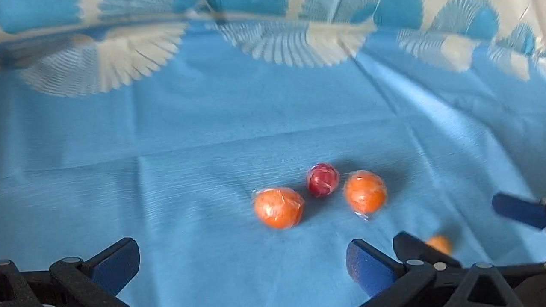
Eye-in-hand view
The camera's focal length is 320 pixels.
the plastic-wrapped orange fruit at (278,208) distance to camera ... 25.3 centimetres
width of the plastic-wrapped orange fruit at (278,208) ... 4.0 centimetres
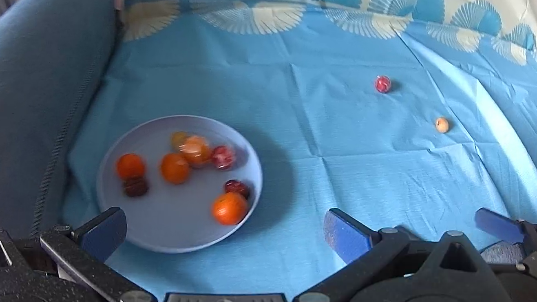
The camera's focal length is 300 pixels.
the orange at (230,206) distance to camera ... 32.0 centimetres
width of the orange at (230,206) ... 3.9 centimetres
